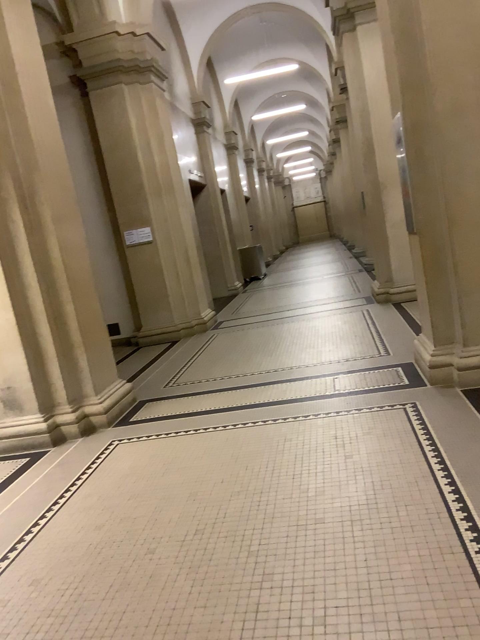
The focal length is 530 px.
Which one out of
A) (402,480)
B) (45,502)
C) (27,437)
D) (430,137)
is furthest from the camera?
(27,437)

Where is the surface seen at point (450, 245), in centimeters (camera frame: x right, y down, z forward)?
(156, -50, 391)

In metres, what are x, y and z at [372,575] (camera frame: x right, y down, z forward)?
(0.53, 1.05, 2.12)

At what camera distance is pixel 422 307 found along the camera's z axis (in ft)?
14.0

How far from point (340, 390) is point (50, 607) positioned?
110 inches

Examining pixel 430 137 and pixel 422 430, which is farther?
pixel 430 137

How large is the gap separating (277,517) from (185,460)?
1100 millimetres

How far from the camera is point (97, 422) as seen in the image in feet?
15.3

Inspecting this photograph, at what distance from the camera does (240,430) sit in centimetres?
401

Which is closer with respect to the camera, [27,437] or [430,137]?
[430,137]

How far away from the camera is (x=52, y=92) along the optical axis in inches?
184

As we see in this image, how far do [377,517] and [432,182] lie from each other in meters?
2.49

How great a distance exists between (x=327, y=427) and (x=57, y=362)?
2392mm

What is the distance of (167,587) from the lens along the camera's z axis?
2.29 m

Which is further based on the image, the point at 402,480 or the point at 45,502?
the point at 45,502

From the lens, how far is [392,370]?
15.1 ft

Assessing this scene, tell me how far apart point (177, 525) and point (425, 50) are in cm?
357

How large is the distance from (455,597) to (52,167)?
4204 mm

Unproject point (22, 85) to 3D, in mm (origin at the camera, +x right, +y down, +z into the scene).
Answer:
(-1779, -1875, 4363)

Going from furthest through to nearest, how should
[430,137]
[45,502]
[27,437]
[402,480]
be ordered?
[27,437]
[430,137]
[45,502]
[402,480]

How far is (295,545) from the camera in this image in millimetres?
2410

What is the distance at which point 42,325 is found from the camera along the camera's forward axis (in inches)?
177

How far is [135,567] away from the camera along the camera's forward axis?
97.6 inches
